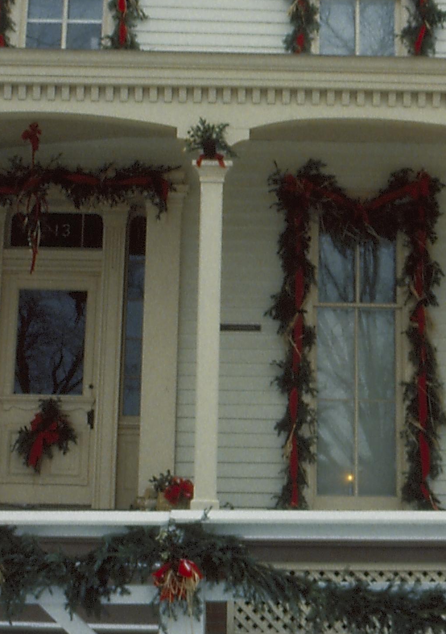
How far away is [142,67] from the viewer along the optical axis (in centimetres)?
802

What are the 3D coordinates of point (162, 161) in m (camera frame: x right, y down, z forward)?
(-0.53, -1.37, 9.30)

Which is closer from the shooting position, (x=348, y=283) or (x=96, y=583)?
(x=96, y=583)

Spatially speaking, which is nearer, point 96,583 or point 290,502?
point 96,583

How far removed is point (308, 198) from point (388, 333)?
1395 mm

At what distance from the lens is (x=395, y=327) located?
9.26m

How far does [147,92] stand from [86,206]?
63.3 inches

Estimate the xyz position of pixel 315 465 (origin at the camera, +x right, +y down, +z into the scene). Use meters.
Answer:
(0.79, 1.26, 8.97)

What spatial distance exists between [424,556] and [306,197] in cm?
437

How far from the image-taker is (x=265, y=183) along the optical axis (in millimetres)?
9279

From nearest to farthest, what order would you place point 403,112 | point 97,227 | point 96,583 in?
point 96,583 → point 403,112 → point 97,227

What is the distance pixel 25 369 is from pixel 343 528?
17.0 ft

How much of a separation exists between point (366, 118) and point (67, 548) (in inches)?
158

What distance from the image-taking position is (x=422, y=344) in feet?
29.4

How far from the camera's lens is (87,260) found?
9.42 m

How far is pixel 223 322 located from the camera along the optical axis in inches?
358

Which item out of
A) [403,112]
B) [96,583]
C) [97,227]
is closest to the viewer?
[96,583]

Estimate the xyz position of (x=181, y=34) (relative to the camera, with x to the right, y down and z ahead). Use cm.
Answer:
(-36, -247, 917)

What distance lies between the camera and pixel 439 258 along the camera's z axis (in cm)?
915

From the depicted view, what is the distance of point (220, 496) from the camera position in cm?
896

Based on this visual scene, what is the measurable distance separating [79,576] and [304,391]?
455cm

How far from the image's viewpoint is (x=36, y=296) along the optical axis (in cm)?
946

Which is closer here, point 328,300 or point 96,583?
point 96,583
